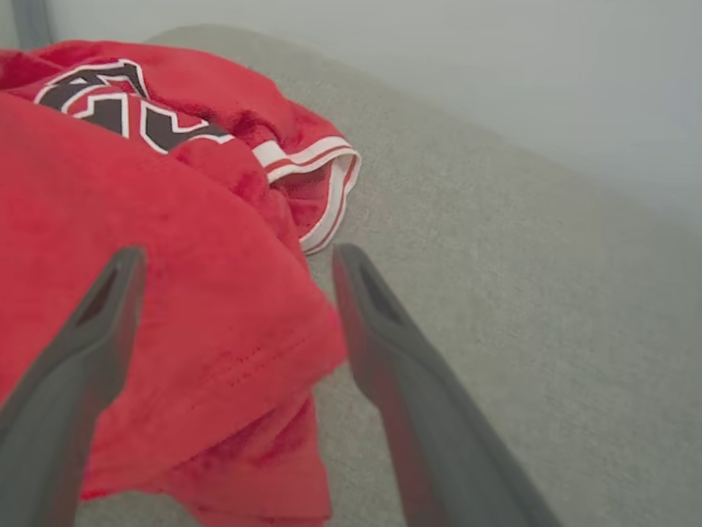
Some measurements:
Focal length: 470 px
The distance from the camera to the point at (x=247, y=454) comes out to 158 mm.
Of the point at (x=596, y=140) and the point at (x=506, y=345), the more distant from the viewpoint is the point at (x=596, y=140).
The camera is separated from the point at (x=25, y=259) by 151 mm.
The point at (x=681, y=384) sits 279 mm from the camera.
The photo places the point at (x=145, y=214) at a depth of 150 mm.
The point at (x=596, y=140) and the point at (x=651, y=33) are 108 mm apart.
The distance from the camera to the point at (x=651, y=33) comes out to 429 mm.
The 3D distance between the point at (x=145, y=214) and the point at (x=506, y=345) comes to 185 mm.
